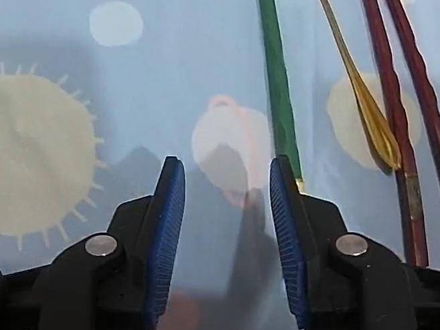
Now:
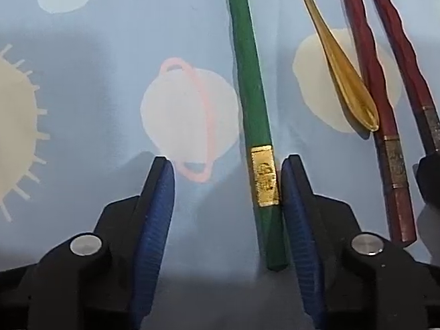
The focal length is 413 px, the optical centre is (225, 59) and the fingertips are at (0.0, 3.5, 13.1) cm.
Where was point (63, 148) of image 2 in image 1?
[120, 175]
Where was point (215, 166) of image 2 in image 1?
[256, 195]
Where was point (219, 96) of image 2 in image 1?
[260, 132]
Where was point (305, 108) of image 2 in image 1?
[336, 145]
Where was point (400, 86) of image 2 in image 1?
[421, 127]
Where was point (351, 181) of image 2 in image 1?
[374, 212]
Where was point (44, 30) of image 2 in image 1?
[100, 62]
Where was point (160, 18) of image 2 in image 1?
[206, 55]
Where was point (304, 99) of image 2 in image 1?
[336, 137]
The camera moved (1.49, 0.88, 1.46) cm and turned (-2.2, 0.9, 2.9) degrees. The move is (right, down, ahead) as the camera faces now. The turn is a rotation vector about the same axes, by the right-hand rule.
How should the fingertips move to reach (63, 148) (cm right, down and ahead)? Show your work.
Match in image 1: (120, 175)
Lens distortion: too large to triangulate
Depth by eye ≈ 12.4 cm
Right of the camera ≈ -5.3 cm
Down from the camera ≈ 2.9 cm
From the fingertips = (right, down, depth) - fingertips = (-5.3, 2.9, 12.4) - (0.0, 3.5, 13.1) = (-5.3, -0.6, -0.7) cm
Would the fingertips close on that exact spot? no
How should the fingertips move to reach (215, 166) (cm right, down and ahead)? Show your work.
Match in image 1: (256, 195)
Lens distortion: small
Without the rotation = (256, 195) rotated by (2.2, -0.9, -2.9) degrees = (256, 176)
Shift in x = 256 - 215 = 41 px
Pixels from centre = 256 - 225 = 31 px
Depth = (focal length × move right - pixels from centre × move ahead) / shift = (413 × 1.49 - 31 × 1.46) / 41 = (615.37 - 45.26) / 41 = 570.11 / 41 = 13.9 cm
Right of the camera = (x - centre x) × depth / focal length = (215 - 225) × 13.9 / 413 = -0.3 cm
Down from the camera = (y - centre y) × depth / focal length = (166 - 59) × 13.9 / 413 = 3.6 cm
From the fingertips = (right, down, depth) - fingertips = (-0.3, 3.6, 13.9) - (0.0, 3.5, 13.1) = (-0.3, 0.1, 0.8) cm
Would the fingertips close on that exact spot? maybe
